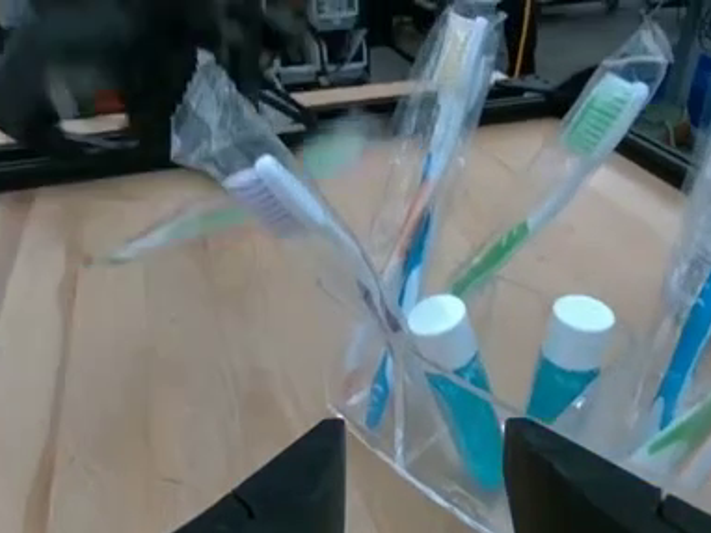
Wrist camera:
Input: Operator question: is the toothbrush located at (617,99) on the right of the gripper?
Output: yep
Input: Along the approach axis only, how far from the fingertips to the toothbrush located at (617,99)? Use millimetres. No need to be exact.
Output: Roughly 116 mm ahead of the tips.
